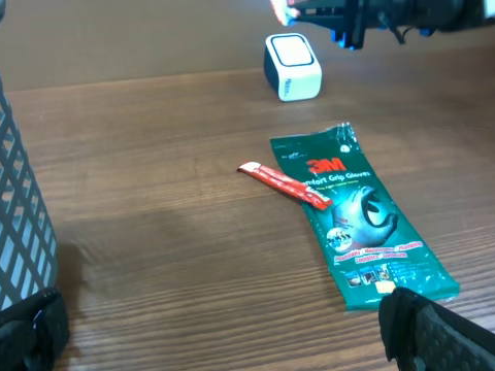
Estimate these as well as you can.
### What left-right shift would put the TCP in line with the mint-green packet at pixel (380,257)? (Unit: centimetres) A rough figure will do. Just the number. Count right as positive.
18

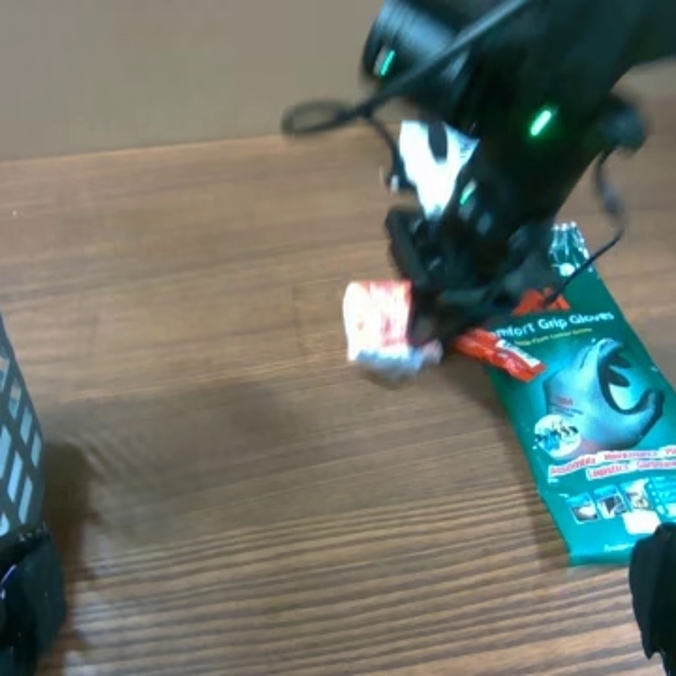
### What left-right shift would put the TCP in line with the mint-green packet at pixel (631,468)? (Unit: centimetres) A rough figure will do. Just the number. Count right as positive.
18

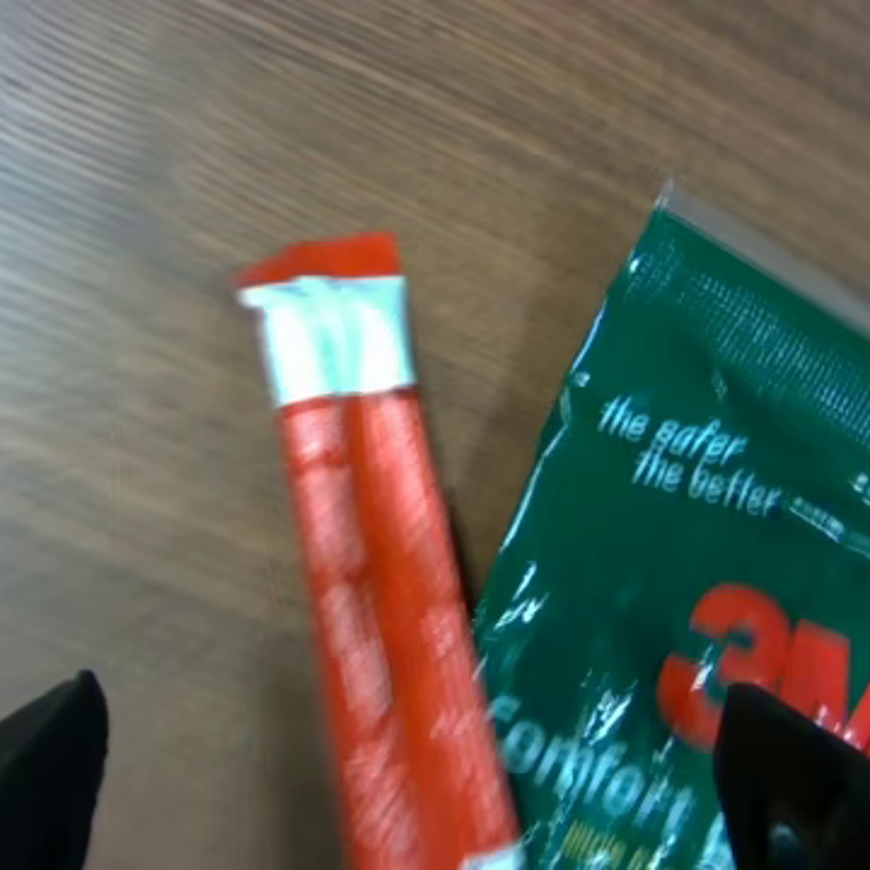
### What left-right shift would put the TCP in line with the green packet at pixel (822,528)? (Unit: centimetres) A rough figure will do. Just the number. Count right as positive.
8

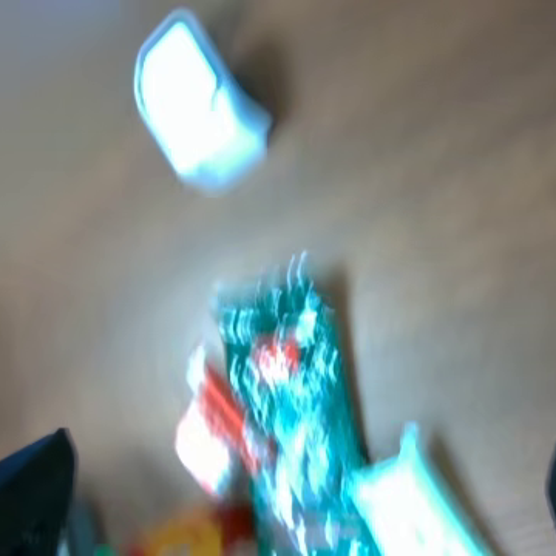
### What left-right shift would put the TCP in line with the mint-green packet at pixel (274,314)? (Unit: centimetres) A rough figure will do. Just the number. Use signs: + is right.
-4

